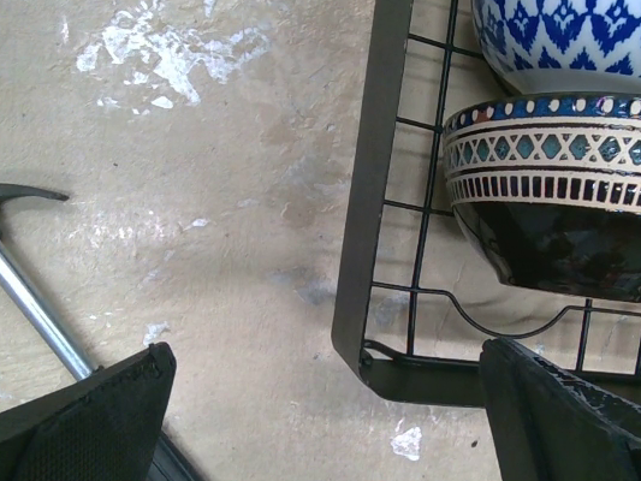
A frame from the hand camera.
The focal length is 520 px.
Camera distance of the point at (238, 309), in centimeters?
It's about 23.5 cm away.
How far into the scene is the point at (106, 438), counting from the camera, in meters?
It's roughly 0.110 m from the lens.
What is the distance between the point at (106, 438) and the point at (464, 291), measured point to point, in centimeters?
~18.6 cm
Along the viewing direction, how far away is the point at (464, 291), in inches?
10.0 in, roughly.
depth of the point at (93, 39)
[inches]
About 8.7 in from the camera.
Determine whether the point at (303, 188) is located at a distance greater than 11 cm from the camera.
yep
